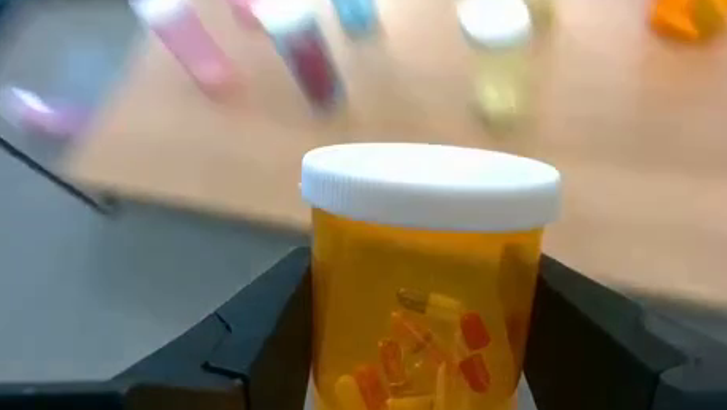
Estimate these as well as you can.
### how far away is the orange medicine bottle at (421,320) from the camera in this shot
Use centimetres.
7.9 centimeters

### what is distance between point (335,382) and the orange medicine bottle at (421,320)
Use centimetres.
2.0 centimeters

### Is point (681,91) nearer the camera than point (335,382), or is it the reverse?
point (335,382)

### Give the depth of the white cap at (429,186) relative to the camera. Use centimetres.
7.3 centimeters

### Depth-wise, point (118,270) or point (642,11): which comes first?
point (642,11)

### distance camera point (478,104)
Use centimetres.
25.0 centimeters

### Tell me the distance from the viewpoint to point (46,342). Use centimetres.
30.6 centimeters

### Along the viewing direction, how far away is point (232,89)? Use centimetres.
30.3 centimeters

